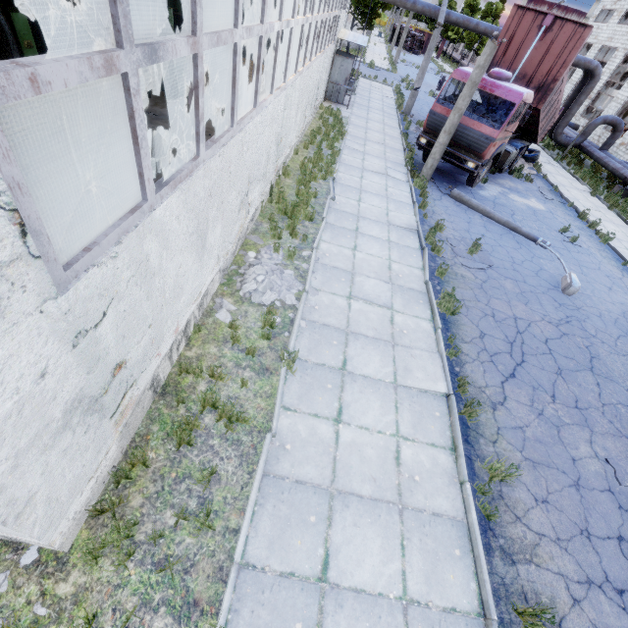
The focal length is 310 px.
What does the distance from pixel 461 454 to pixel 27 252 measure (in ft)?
18.9

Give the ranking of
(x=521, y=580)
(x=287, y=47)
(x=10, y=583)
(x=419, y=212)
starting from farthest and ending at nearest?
(x=419, y=212) > (x=287, y=47) > (x=521, y=580) > (x=10, y=583)

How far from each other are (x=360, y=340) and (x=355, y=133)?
13.5 meters

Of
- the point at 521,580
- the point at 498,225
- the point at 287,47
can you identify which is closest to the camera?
the point at 521,580

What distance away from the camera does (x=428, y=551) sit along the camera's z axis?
4105 mm

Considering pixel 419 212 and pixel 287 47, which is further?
pixel 419 212

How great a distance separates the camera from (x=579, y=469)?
5492mm

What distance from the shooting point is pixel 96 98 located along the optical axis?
11.2 meters

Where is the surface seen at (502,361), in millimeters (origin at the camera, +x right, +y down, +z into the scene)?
(4162, 1049, 6918)

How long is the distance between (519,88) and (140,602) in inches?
648

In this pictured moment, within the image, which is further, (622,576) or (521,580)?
(622,576)

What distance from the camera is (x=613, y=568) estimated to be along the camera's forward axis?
4.50m

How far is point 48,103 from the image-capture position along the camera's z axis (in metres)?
8.88

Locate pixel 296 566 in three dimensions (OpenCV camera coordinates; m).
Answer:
(-0.20, 2.97, 3.69)

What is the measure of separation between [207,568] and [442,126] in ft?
49.6

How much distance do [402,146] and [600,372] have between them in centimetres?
1349

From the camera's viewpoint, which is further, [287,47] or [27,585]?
[287,47]

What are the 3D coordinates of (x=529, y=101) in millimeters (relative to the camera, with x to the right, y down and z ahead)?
(8129, -8018, 11852)

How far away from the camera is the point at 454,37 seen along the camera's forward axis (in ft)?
191

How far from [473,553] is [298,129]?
1303 centimetres

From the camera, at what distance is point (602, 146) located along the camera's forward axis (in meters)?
22.7

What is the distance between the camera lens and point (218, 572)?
11.5 ft

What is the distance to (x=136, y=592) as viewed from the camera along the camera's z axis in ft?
10.7
